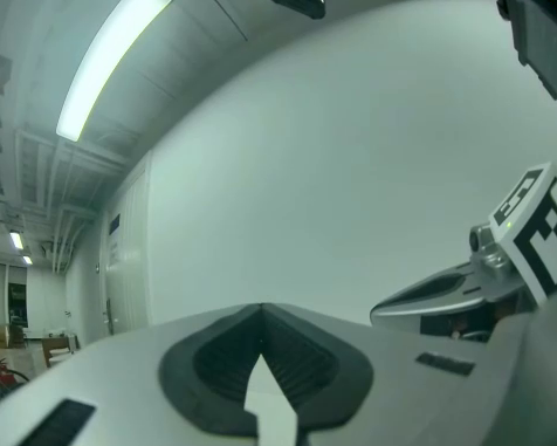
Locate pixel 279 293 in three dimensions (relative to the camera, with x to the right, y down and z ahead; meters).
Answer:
(0.004, 0.176, 0.426)

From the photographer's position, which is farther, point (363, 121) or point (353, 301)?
point (363, 121)

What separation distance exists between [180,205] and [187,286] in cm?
32.0

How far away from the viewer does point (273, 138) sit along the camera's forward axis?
20.12 inches

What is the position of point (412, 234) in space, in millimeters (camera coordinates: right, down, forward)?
(283, 25, 332)

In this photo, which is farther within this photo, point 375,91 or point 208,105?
point 208,105

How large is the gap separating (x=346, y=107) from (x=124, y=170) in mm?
1514

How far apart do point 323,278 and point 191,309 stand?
461 mm

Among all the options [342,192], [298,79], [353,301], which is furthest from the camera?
[298,79]

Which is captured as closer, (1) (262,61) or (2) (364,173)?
(2) (364,173)

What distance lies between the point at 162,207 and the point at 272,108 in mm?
628

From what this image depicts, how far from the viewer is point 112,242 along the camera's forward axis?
93.7cm

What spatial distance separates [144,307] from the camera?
0.653 meters

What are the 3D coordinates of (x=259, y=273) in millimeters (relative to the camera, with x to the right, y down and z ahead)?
(-50, 134, 457)

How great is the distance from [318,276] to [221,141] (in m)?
0.571

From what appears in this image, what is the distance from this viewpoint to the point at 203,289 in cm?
52.7

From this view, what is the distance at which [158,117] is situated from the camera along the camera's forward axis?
94.3 centimetres

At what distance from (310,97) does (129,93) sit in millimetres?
1124

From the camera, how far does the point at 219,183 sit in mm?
571

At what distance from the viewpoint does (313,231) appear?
420 mm

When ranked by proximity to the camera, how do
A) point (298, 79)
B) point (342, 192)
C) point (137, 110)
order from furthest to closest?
point (137, 110)
point (298, 79)
point (342, 192)

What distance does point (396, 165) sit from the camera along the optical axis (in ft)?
1.195

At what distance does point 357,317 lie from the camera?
346 millimetres
